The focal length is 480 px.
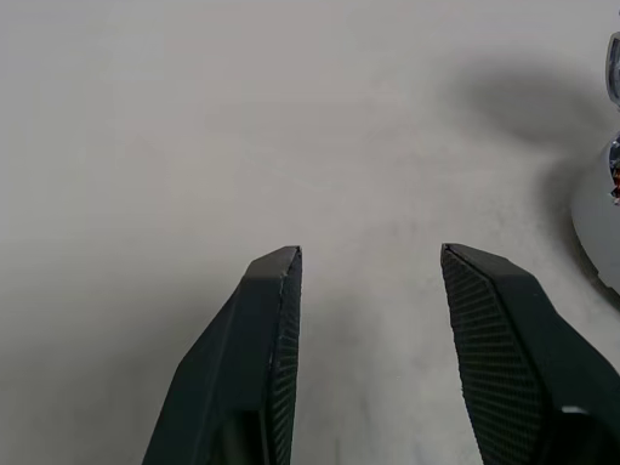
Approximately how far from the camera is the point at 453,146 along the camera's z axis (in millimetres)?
180

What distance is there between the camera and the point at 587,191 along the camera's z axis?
0.485 ft

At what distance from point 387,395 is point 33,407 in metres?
0.080

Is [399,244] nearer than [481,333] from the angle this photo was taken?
No

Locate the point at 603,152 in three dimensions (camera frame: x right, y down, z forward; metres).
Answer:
(0.095, -0.026, 0.149)

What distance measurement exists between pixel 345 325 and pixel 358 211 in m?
0.043

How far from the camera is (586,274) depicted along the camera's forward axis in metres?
0.149

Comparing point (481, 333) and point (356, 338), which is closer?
point (481, 333)

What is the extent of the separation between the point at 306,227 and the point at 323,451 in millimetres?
65

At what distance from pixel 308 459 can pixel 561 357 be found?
0.208 ft

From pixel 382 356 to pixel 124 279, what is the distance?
0.070m

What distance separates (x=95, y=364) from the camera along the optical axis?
0.111 metres

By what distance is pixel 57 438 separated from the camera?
0.101m

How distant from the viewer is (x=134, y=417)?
4.13 inches

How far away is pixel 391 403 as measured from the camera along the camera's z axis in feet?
0.375

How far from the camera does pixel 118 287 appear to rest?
12.5cm

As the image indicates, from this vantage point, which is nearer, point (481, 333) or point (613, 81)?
point (481, 333)

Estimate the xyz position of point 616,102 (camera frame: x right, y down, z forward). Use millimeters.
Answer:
(98, -41, 147)

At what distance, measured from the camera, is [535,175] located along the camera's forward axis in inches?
6.86

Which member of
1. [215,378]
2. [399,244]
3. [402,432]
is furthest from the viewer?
[399,244]

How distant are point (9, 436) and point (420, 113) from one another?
0.167 metres

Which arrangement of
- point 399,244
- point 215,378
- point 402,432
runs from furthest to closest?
1. point 399,244
2. point 402,432
3. point 215,378

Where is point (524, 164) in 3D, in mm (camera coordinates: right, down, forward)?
(81, -26, 177)
